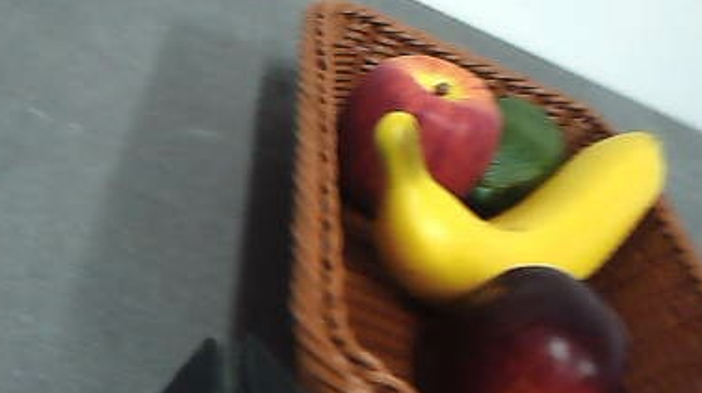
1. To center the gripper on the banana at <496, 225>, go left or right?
Right
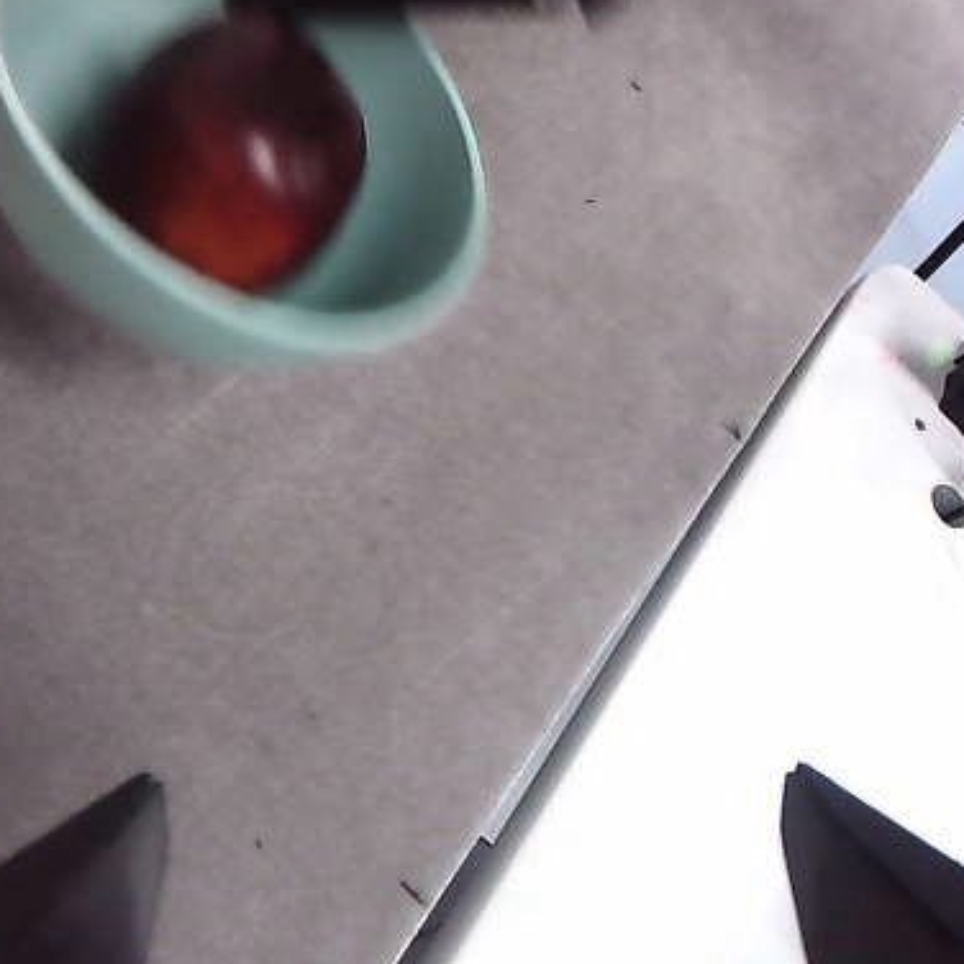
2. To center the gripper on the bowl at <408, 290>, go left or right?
Left
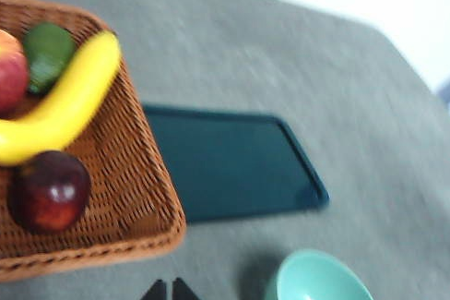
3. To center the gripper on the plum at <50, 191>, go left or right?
Left
